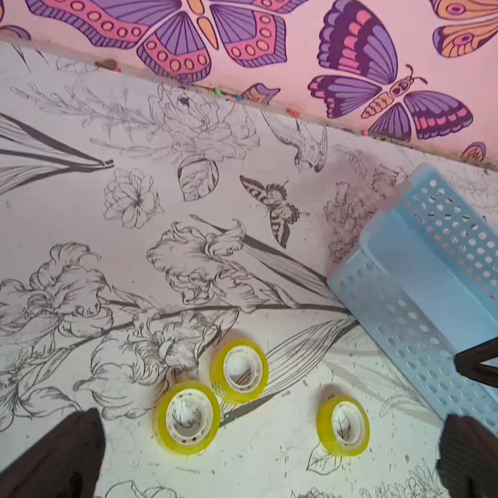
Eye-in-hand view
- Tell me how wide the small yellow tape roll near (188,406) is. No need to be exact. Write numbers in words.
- forty-eight millimetres
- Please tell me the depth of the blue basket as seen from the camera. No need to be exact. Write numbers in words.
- four hundred eighty-one millimetres
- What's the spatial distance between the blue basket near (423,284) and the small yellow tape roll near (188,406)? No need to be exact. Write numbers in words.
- three hundred thirty-two millimetres
